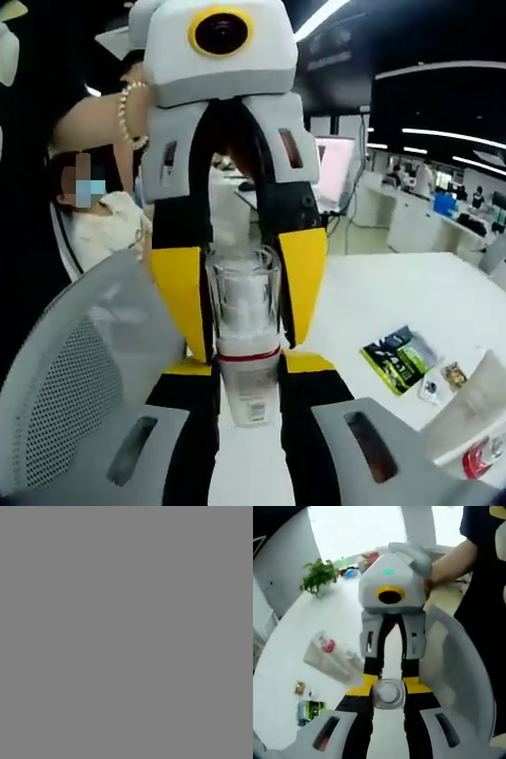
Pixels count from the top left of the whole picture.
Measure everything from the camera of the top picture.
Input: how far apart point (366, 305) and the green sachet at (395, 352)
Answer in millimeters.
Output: 148 mm
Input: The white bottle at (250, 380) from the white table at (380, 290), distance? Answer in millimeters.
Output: 524 mm
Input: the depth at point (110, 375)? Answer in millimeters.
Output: 189 mm
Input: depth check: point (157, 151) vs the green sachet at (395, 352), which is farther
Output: The green sachet at (395, 352)
